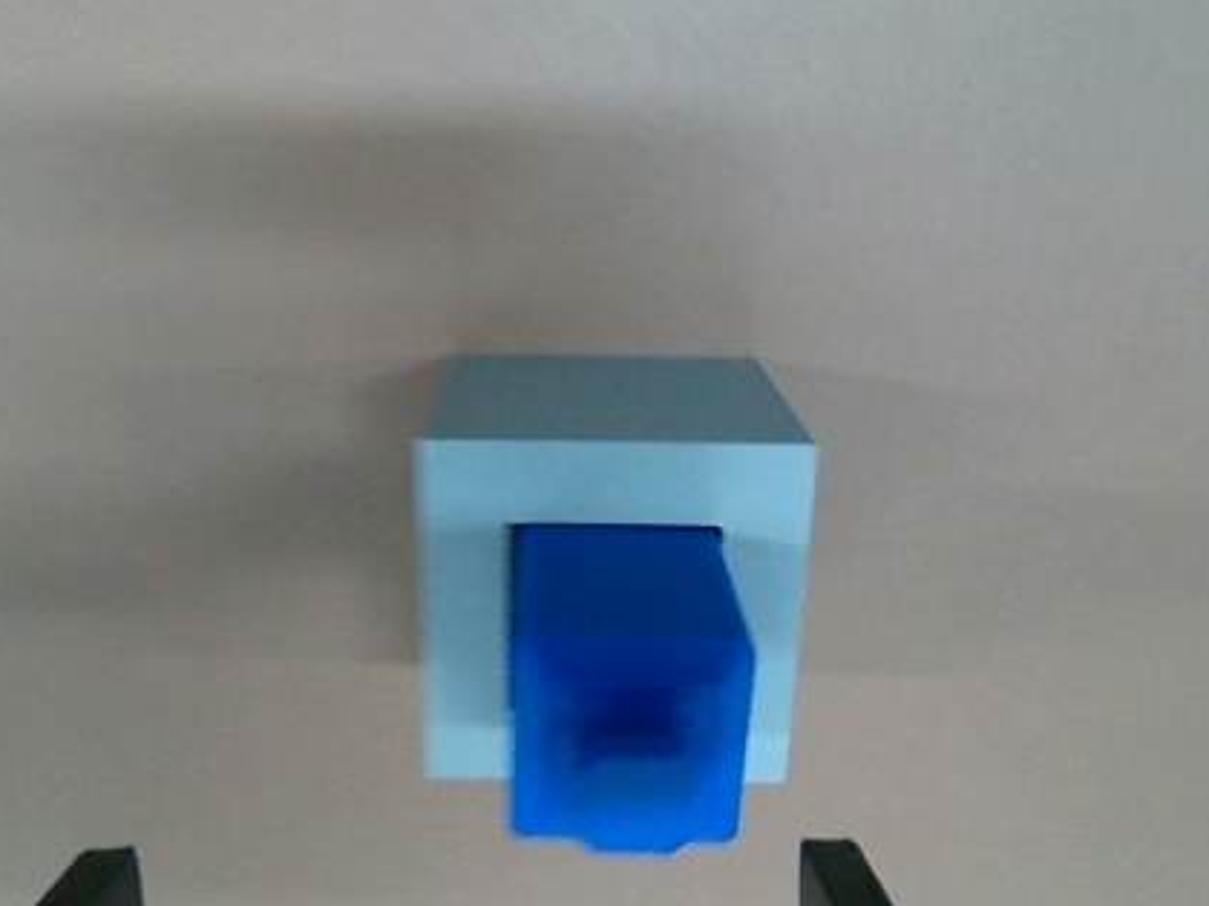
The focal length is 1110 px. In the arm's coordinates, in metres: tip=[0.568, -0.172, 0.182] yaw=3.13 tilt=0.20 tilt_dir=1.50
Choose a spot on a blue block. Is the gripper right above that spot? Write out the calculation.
Blue block: at (631, 639)
Spot straight below the gripper: (507, 599)
Error right in the picture: about 0.024 m
Error up in the picture: about -0.001 m
Picture right, in the arm's axes = (cos(yaw), sin(yaw)) = (cos(3.13), sin(3.13)) = (-1.000, 0.012)
Picture up, in the arm's axes = (-sin(yaw), cos(yaw)) = (-0.012, -1.000)
Move = error right * picture right + error up * picture up = 0.024 * (-1.000, 0.012) + (-0.001) * (-0.012, -1.000) = (-0.024, 0.001) m
Target = tip + move = (0.568, -0.172) + (-0.024, 0.001) = (0.544, -0.171) m
Length of the move = sqrt((-0.024)^2 + 0.001^2) = 0.024 m
Lined up (within 0.02 m)? 0.024 >= 0.02, so no
